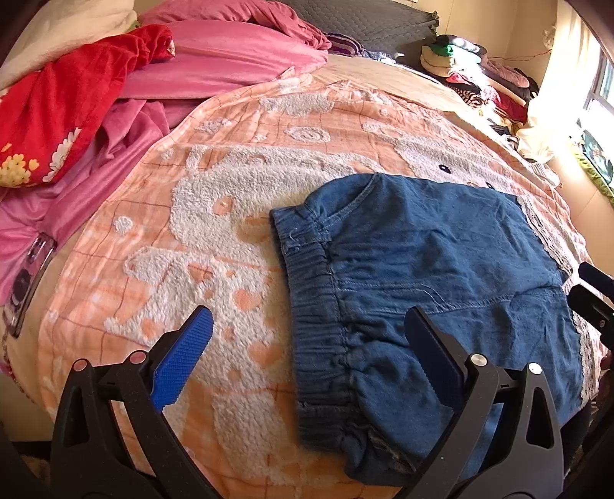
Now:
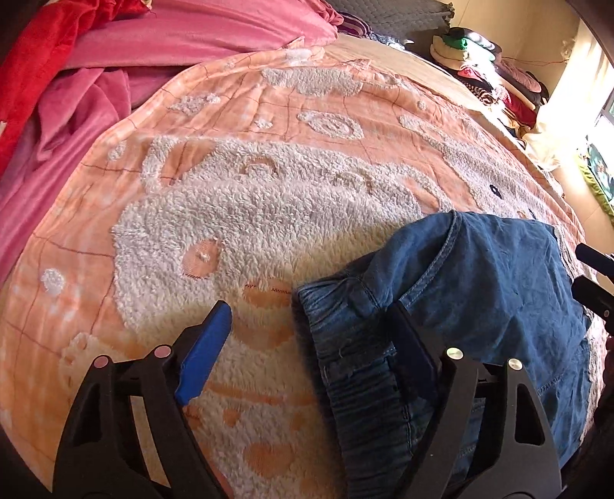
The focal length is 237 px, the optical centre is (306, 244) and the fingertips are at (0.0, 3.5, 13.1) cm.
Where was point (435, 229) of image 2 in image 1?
[358, 181]
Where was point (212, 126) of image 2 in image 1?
[227, 140]
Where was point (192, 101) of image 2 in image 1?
[212, 125]
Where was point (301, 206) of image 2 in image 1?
[278, 176]
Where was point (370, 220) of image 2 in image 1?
[320, 183]
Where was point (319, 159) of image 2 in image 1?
[291, 153]
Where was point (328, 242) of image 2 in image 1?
[293, 195]
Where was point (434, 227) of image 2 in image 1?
[356, 180]
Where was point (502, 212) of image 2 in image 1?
[445, 180]
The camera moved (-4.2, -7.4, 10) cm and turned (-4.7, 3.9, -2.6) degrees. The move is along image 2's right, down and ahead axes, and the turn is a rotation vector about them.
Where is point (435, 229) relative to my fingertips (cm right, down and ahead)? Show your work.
Same point in image 1: (358, 181)
Lens distortion: too large to triangulate
Depth ~ 13.7 cm
Right of the camera ~ 8.4 cm
Down from the camera ~ -1.0 cm
Offset = (right, down, depth) - fingertips = (8.4, -1.0, 13.7) - (0.0, 3.5, 13.1) = (8.4, -4.5, 0.6) cm
Between the fingers? no
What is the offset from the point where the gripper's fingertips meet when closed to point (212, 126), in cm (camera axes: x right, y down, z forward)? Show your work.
Same point in image 1: (227, 140)
Lens distortion: too large to triangulate
Depth ~ 19.5 cm
Right of the camera ~ -9.1 cm
Down from the camera ~ -11.4 cm
Offset = (right, down, depth) - fingertips = (-9.1, -11.4, 19.5) - (0.0, 3.5, 13.1) = (-9.1, -14.9, 6.4) cm
Between the fingers? no
